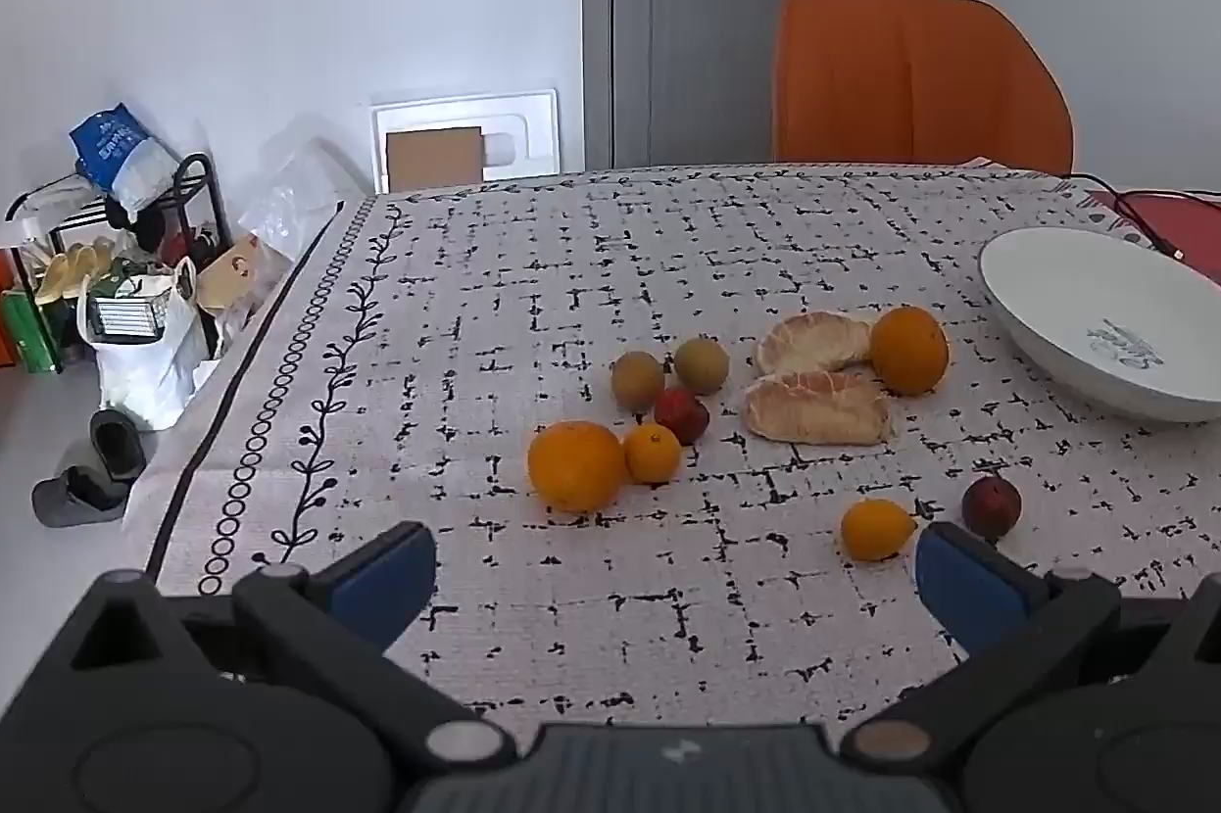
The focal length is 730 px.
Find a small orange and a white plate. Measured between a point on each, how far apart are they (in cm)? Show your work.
Small orange: at (575, 459), depth ≈ 27.0 cm
White plate: at (1119, 322), depth ≈ 40.9 cm
Offset across the image ≈ 32.7 cm
Depth offset = 40.9 - 27.0 = 13.9 cm
Straight-line distance = √(offset across the image² + depth offset²) = √(32.7² + 13.9²) = 35.5 cm
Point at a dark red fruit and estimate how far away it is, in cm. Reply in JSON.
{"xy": [994, 503], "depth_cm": 26.6}
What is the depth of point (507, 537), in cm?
26.6
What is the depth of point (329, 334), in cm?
38.3
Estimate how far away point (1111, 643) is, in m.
0.07
